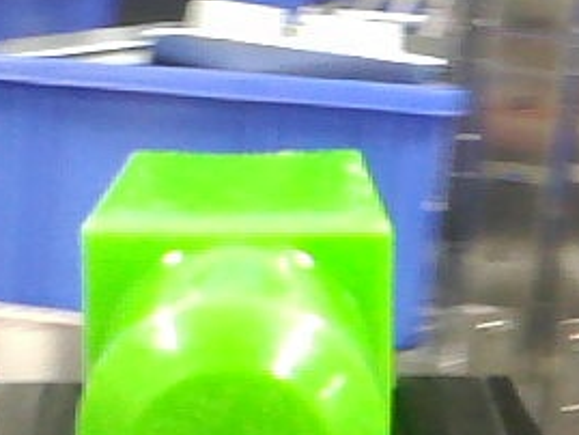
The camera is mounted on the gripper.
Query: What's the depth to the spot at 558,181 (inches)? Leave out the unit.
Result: 28.6
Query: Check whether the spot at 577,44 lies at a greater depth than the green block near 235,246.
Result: yes
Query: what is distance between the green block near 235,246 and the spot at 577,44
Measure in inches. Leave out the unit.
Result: 25.3
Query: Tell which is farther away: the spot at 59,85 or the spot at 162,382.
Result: spot at 59,85
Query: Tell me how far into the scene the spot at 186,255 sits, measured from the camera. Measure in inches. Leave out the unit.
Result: 4.1
